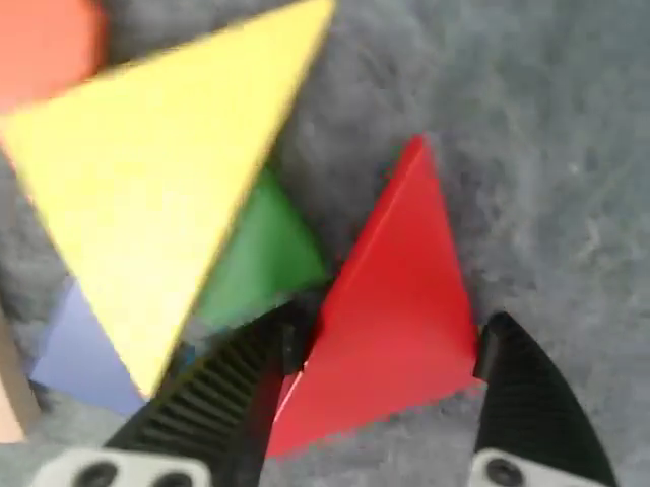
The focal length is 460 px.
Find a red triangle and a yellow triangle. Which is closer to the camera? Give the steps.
Red triangle: at (393, 350), depth: about 12.0 cm
Yellow triangle: at (136, 164), depth: about 9.8 cm
Depths: 9.8 < 12.0
Closer to the camera: yellow triangle
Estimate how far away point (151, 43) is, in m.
0.100
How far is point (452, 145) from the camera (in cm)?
10.7
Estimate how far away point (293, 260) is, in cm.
11.2
